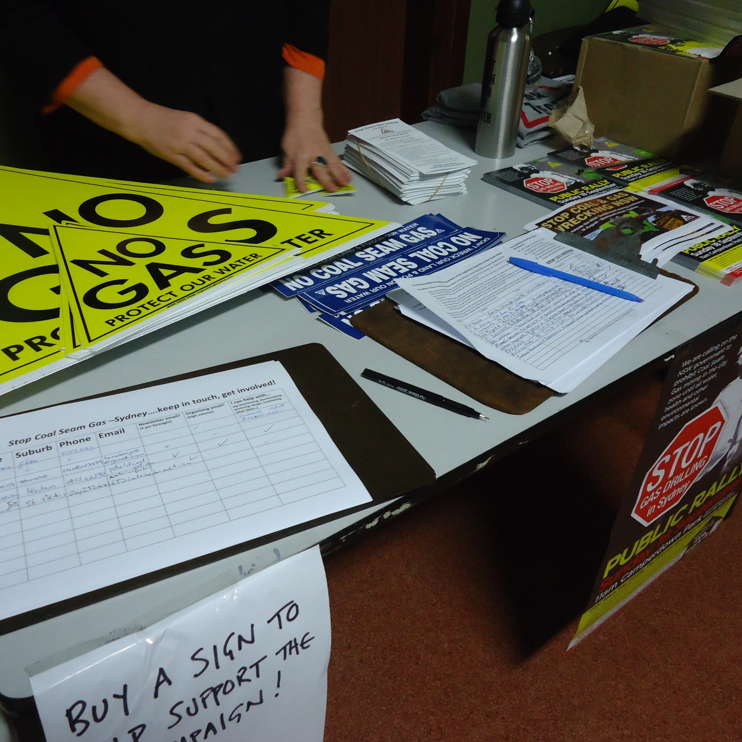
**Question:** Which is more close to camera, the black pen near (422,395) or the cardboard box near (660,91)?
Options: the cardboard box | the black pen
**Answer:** the black pen

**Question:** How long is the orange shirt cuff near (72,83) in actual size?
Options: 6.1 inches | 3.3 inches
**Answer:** 3.3 inches

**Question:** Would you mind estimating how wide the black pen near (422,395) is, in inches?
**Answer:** 0.4 inches

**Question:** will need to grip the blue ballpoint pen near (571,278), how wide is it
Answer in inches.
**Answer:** 0.4 inches

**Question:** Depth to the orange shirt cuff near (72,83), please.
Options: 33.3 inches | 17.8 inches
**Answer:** 33.3 inches

